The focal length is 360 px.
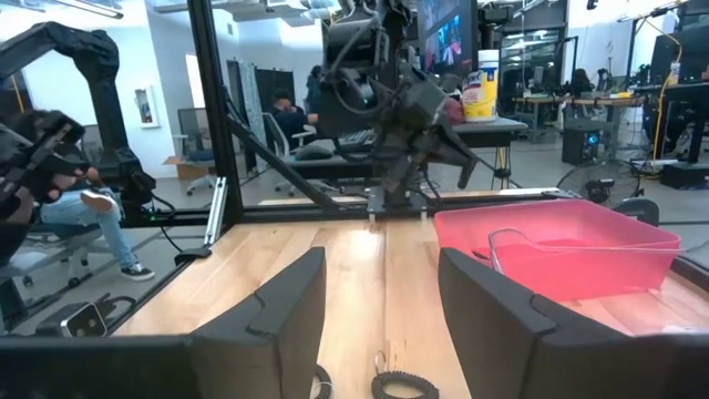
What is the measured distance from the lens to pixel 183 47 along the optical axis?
4842 millimetres

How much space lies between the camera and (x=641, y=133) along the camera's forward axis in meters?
3.70

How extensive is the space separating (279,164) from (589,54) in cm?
530.9

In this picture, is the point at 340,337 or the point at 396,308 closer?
the point at 340,337

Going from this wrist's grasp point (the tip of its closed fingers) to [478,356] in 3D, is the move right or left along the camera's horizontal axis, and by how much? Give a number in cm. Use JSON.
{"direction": "right", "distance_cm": 1.8}

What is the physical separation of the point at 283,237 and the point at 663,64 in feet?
15.14

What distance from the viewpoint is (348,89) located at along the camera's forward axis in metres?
0.41

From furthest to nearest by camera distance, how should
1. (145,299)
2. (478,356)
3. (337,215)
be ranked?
(337,215)
(145,299)
(478,356)

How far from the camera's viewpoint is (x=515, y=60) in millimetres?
4943

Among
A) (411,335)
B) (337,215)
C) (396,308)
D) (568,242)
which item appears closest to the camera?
(411,335)

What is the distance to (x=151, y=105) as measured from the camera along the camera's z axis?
4598 mm

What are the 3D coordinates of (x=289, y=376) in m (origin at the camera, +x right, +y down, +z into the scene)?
(-0.011, 0.032, 0.065)

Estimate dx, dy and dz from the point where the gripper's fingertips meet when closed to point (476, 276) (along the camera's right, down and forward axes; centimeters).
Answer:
(1.9, -0.1, -2.5)

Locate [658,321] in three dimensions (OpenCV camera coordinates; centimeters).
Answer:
(33.2, 13.1, 38.5)

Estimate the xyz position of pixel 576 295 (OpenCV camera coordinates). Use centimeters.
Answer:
(27.1, 11.4, 42.8)

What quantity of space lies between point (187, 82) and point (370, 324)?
5.39m

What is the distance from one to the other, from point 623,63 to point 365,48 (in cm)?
532.8

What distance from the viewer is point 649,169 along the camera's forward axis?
3607mm

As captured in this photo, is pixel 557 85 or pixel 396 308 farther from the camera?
pixel 557 85

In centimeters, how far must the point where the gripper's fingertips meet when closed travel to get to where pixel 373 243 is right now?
53.5

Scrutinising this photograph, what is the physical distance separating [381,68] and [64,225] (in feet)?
8.31

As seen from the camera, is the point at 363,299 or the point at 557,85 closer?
the point at 363,299

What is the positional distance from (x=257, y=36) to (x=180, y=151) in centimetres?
192.0

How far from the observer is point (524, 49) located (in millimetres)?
4889

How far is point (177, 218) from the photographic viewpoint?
827 millimetres

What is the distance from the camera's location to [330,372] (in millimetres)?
347

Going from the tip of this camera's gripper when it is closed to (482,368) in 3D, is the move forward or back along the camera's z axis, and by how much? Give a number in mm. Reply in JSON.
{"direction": "back", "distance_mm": 30}
